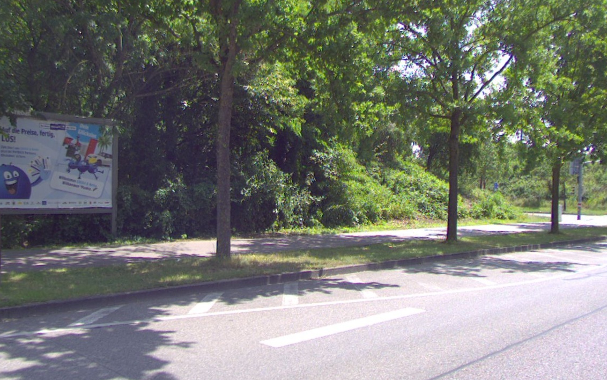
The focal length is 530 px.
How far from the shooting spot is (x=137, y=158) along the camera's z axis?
19.9 meters

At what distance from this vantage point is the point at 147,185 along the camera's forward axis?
19.3 metres

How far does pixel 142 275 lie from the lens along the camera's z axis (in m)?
9.00

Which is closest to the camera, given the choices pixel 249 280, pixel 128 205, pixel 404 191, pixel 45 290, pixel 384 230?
pixel 45 290

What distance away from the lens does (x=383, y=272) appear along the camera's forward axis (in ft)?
37.9

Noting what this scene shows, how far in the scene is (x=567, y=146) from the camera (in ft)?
73.9

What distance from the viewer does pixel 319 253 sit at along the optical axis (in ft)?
45.2

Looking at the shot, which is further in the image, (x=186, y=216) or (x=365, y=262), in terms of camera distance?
(x=186, y=216)

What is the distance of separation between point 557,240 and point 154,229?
14.7m

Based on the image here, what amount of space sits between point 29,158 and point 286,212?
996 cm

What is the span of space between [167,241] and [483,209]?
79.2 ft

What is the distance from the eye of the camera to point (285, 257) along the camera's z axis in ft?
40.7

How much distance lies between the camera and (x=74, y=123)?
595 inches

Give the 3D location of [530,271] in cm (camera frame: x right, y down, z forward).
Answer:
(481, 169, 1239)

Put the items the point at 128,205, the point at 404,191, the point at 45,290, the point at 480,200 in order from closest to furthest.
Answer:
the point at 45,290 < the point at 128,205 < the point at 404,191 < the point at 480,200

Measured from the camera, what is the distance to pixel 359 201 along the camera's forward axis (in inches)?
950

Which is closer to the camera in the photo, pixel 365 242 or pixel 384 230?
pixel 365 242

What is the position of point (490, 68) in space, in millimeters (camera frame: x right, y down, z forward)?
(7088, -4473, 22040)

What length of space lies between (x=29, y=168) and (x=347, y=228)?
12.3 metres

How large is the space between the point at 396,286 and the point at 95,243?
9196 millimetres

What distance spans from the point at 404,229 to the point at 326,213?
3393 millimetres

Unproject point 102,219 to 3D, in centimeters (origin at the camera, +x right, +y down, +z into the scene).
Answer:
(-633, 88, 1606)
